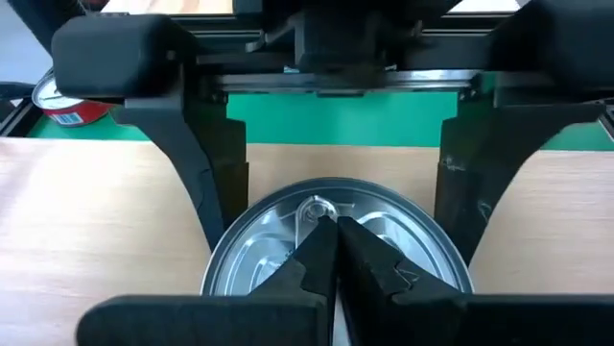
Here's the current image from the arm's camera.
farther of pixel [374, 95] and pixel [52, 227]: Pixel [374, 95]
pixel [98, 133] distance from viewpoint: 36 centimeters
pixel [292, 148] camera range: 33 centimeters
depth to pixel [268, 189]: 31 centimeters
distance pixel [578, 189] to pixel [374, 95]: 23 centimeters
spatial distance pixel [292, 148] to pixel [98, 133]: 23 centimeters
